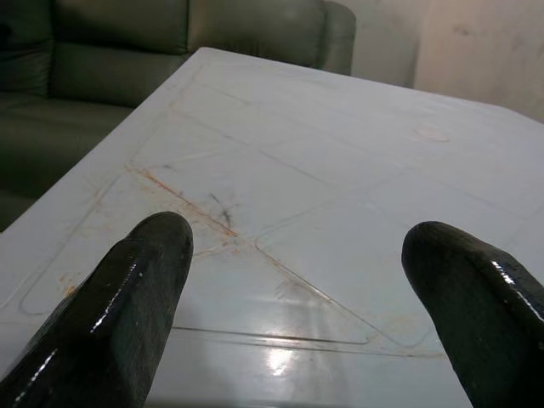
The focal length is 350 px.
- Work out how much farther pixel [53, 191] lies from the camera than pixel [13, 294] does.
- 0.070 m
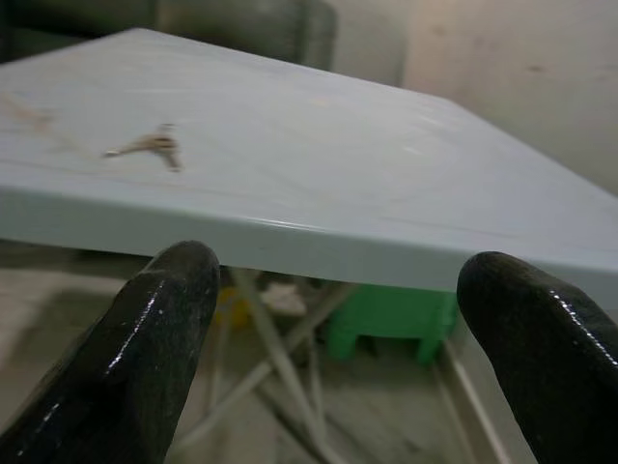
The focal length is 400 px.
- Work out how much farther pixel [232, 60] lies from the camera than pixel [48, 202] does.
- 0.543 m
